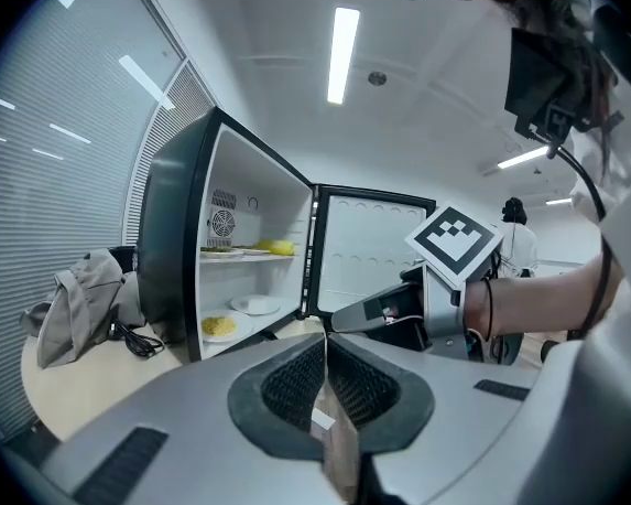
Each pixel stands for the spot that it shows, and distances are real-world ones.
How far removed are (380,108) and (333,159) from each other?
132.2 cm

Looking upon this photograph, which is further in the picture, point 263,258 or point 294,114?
point 294,114

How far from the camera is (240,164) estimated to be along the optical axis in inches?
14.26

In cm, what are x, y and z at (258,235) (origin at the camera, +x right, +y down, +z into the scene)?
(-22.1, -6.5, 62.3)

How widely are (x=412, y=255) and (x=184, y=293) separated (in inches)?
23.73

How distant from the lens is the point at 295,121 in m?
2.617

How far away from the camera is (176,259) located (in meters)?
0.215

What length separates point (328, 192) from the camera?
1.750 ft

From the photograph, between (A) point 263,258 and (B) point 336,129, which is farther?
(B) point 336,129

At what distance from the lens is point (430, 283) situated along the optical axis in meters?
0.113

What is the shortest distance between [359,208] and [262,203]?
0.363 metres

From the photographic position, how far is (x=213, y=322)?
338mm

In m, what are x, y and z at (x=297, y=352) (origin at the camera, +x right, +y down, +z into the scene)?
(-0.010, 0.052, 0.080)

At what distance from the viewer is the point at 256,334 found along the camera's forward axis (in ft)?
1.232

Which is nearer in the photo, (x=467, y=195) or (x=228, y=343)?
(x=228, y=343)

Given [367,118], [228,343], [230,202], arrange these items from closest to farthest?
1. [228,343]
2. [230,202]
3. [367,118]

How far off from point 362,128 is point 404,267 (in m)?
3.149

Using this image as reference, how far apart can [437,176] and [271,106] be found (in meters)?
3.456

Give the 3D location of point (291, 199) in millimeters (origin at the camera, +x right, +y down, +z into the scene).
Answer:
(-87, -191, 575)

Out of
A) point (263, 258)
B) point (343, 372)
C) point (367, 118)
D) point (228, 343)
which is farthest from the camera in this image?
point (367, 118)

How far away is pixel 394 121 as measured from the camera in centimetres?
245.1

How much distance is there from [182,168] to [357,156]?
10.087 ft

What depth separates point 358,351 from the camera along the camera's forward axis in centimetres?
8.0
